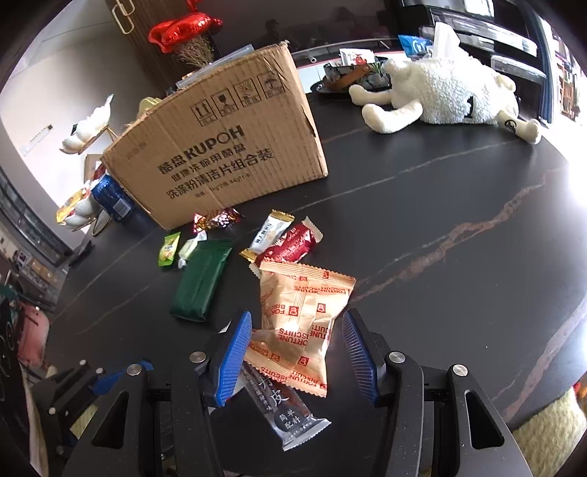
Which one is less deep in the scene, the surface at column 222, row 411 or the surface at column 458, row 213?
A: the surface at column 458, row 213
B: the surface at column 222, row 411
-> B
Measure the straight-line distance from the surface at column 266, row 257 to the surface at column 350, row 317.
A: 0.8 inches
B: 7.9 inches
C: 1.7 inches
D: 3.7 inches
-> D
Let me know the depth of the surface at column 266, row 257.
A: 2.7 inches
B: 7.1 inches
C: 11.6 inches
D: 4.4 inches
-> B
20 inches — is the surface at column 132, row 346 closer than that to the camera?
A: No
B: Yes
-> B
